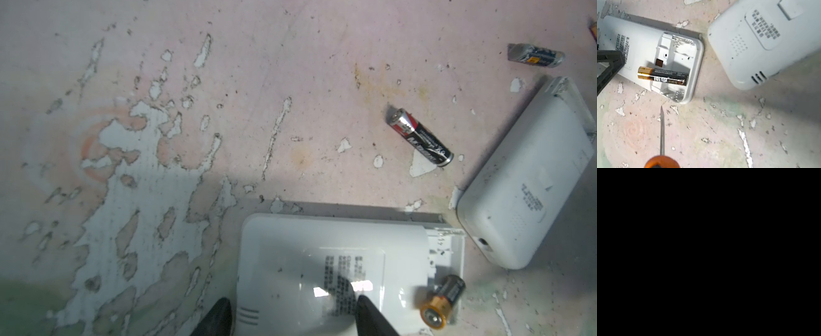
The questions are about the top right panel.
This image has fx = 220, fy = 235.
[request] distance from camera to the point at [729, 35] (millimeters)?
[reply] ~158 mm
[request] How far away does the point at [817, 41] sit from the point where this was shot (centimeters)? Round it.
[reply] ~14 cm
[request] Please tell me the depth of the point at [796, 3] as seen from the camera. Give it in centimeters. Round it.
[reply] ~14 cm
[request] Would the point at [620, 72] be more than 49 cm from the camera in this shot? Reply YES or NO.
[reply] NO
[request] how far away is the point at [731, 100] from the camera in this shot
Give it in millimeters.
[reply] ~176 mm
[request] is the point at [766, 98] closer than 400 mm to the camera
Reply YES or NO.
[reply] YES
